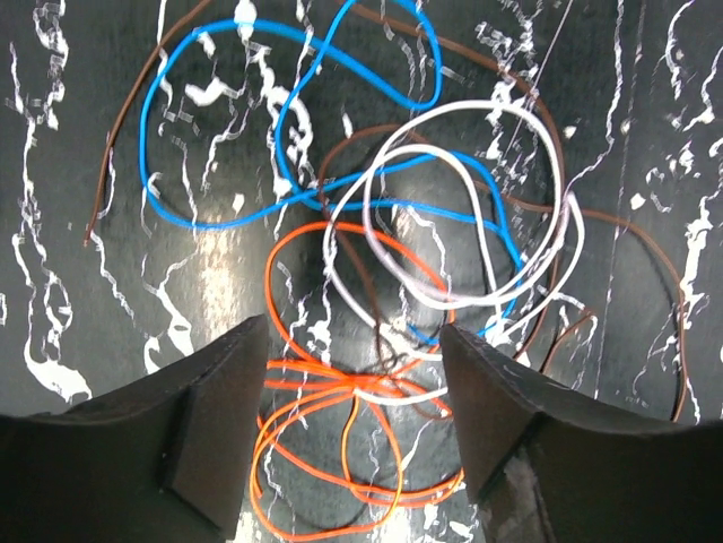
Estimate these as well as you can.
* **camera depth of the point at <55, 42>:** 0.180 m
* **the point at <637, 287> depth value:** 0.220 m
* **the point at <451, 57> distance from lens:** 0.191 m
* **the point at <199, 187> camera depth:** 0.195 m
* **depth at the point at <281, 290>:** 0.207 m
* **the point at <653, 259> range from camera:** 0.217 m
